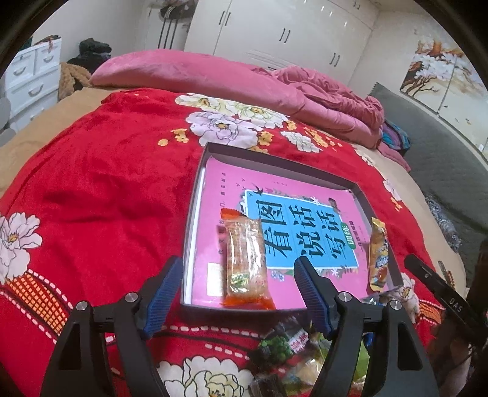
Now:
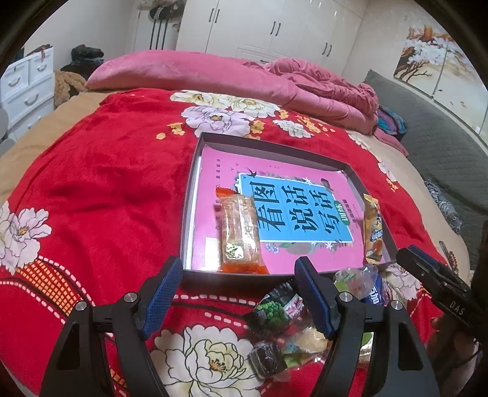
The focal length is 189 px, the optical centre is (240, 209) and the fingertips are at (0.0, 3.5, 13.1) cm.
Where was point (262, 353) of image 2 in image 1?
[263, 386]
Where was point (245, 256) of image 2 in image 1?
[251, 289]
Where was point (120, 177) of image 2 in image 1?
[117, 187]
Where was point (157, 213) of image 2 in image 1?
[156, 232]
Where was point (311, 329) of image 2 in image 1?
[314, 362]
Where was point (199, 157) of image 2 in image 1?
[202, 169]
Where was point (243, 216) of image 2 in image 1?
[250, 243]
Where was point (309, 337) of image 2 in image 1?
[311, 370]
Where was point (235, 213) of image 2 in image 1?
[241, 239]
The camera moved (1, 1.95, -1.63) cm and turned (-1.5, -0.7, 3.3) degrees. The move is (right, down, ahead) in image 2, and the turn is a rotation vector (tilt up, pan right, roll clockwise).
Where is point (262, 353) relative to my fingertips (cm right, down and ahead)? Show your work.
In image 1: (263, 386)
Lens distortion: too large to triangulate
Estimated depth: about 11.7 cm
Right of the camera: about 1.7 cm
Down from the camera: about 11.4 cm
Offset = (right, down, depth) - fingertips = (1.7, 11.4, 11.7) - (0.0, 3.5, 13.1) = (1.7, 7.9, -1.4) cm
Between the fingers? no
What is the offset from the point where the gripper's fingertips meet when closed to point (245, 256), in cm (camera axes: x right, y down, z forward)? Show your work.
In image 1: (251, 289)
Lens distortion: too large to triangulate
Estimated depth: about 16.2 cm
Right of the camera = (x - centre x) * depth / focal length = (245 - 240) * 16.2 / 189 = 0.4 cm
Down from the camera = (y - centre y) * depth / focal length = (256 - 209) * 16.2 / 189 = 4.0 cm
Offset = (right, down, depth) - fingertips = (0.4, 4.0, 16.2) - (0.0, 3.5, 13.1) = (0.4, 0.5, 3.1) cm
Between the fingers? no
